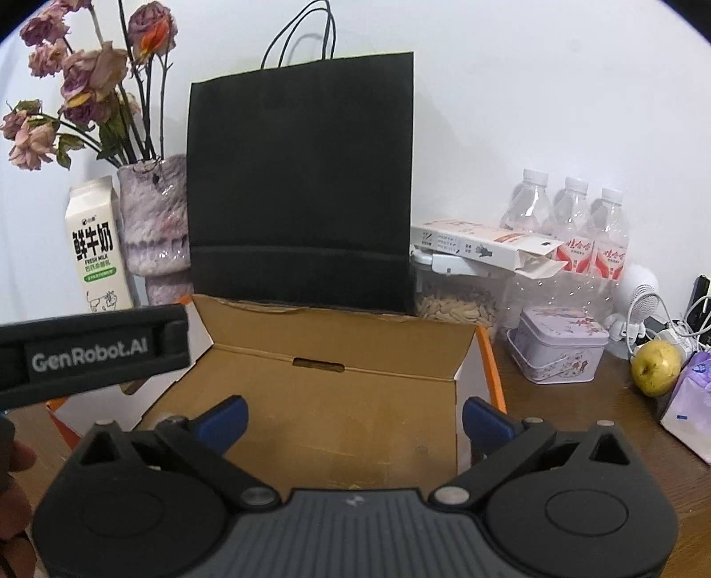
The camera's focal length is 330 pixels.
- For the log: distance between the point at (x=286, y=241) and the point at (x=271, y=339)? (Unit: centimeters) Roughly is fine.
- 11 cm
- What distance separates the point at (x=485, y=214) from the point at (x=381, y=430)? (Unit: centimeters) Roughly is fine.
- 30 cm
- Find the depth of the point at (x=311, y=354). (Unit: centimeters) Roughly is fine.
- 36 cm
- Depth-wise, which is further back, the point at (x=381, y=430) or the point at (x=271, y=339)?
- the point at (x=271, y=339)
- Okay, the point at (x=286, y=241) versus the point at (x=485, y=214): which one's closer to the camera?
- the point at (x=286, y=241)
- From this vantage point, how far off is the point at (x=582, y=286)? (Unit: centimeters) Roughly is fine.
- 36 cm
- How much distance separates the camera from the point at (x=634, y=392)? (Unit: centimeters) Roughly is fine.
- 29 cm
